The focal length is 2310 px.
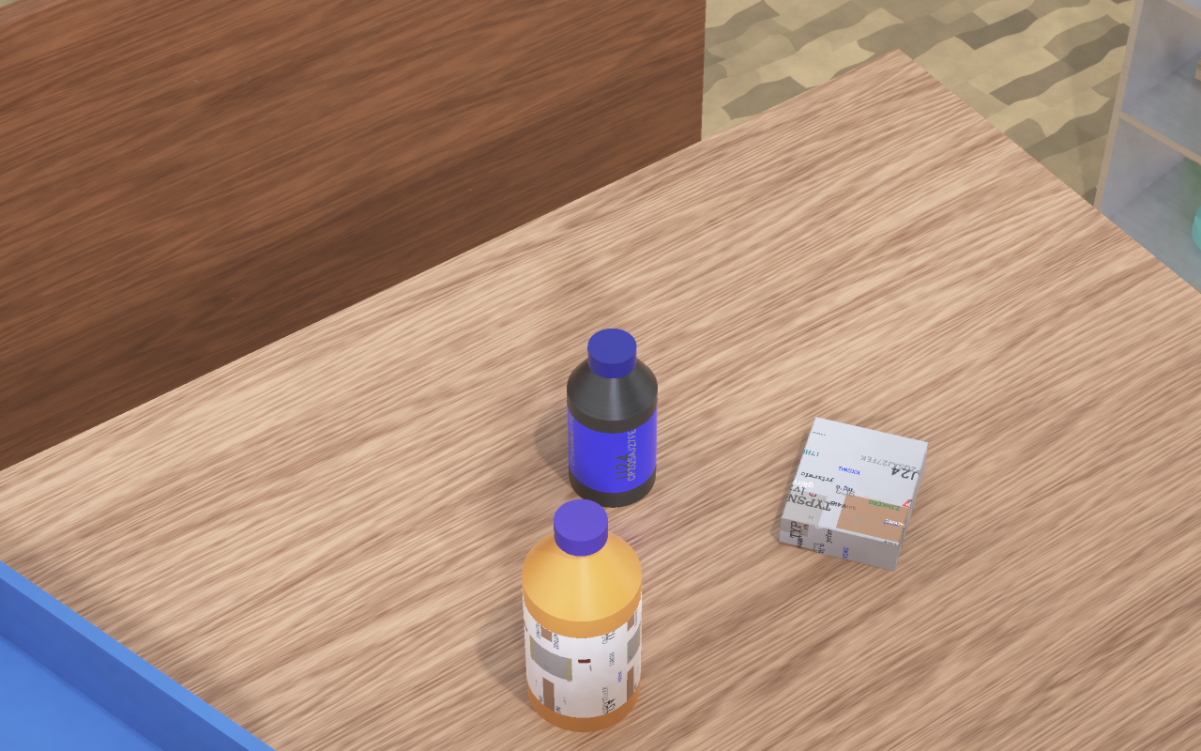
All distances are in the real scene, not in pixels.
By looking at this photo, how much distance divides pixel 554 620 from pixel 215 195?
67.3 centimetres

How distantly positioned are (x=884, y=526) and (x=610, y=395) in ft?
0.620

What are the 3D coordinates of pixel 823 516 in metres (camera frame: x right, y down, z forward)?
(0.139, 0.088, 1.437)

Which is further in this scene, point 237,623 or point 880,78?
point 880,78

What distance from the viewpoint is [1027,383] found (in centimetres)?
154.9

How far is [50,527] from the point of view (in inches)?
57.84

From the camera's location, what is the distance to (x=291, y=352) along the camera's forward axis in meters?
1.572

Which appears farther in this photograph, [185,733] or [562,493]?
[562,493]

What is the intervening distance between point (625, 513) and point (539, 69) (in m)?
0.602

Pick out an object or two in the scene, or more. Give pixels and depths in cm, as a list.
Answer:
- bottle [612,422]: 141.8 cm

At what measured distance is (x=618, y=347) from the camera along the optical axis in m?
1.408

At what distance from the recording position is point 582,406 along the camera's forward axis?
1421 millimetres

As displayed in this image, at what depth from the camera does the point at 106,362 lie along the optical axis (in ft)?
6.153

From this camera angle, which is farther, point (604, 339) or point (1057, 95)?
point (1057, 95)

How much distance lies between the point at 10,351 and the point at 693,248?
1.828ft

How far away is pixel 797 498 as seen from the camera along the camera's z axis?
1.447 metres

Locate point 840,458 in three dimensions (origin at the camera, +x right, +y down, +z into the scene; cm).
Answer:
(15.2, 5.3, 146.9)

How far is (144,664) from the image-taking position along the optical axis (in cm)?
130.4
